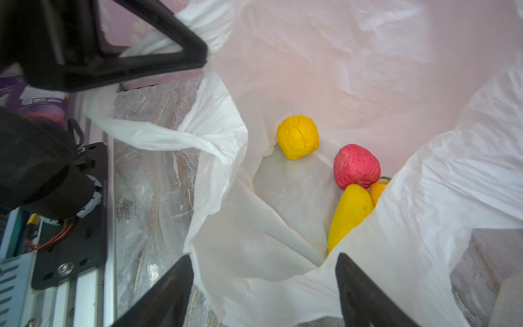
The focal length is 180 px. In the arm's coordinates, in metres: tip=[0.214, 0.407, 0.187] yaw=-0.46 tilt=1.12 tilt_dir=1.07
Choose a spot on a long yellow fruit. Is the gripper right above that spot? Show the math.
Long yellow fruit: pixel (355, 208)
Going straight down, the gripper lands at: (252, 285)
Error right in the image ≈ 0.140 m
Error up in the image ≈ 0.085 m
Image right, in the arm's axes = (cos(yaw), sin(yaw)) = (cos(-0.46), sin(-0.46)) = (0.896, -0.444)
Image up, in the arm's axes = (-sin(yaw), cos(yaw)) = (0.444, 0.896)
Move = error right · image right + error up · image up = 0.140 · (0.896, -0.444) + 0.085 · (0.444, 0.896) = (0.163, 0.014) m
Target = tip + move = (0.214, 0.407) + (0.163, 0.014) = (0.377, 0.421) m
Length of the move = √(0.163² + 0.014²) = 0.164 m
Lined up (within 0.02 m)? 0.164 ≥ 0.02, so no
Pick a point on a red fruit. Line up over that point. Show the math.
Red fruit: pixel (356, 166)
Going straight down, the gripper lands at: (252, 285)
Error right in the image ≈ 0.151 m
Error up in the image ≈ 0.139 m
Image right, in the arm's axes = (cos(yaw), sin(yaw)) = (cos(-0.46), sin(-0.46)) = (0.896, -0.444)
Image up, in the arm's axes = (-sin(yaw), cos(yaw)) = (0.444, 0.896)
Move = error right · image right + error up · image up = 0.151 · (0.896, -0.444) + 0.139 · (0.444, 0.896) = (0.197, 0.058) m
Target = tip + move = (0.214, 0.407) + (0.197, 0.058) = (0.411, 0.465) m
Length of the move = √(0.197² + 0.058²) = 0.205 m
Already lined up (within 0.02 m)? 0.205 ≥ 0.02, so no
